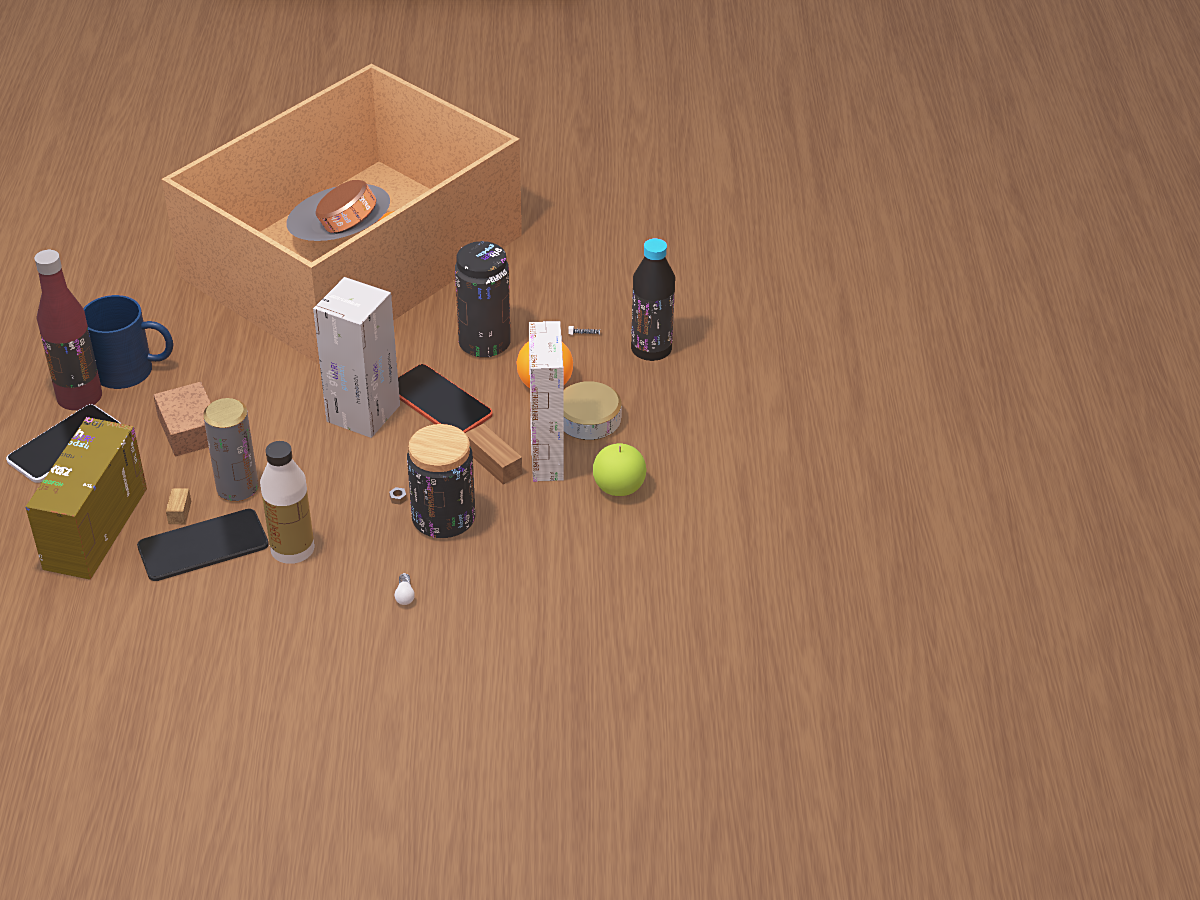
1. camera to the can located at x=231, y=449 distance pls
As far as I can tell, the can located at x=231, y=449 is 2.3 metres from the camera.
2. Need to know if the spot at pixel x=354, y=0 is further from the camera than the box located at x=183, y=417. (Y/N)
Y
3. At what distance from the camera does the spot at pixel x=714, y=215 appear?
The range from the camera to the spot at pixel x=714, y=215 is 2.8 metres.
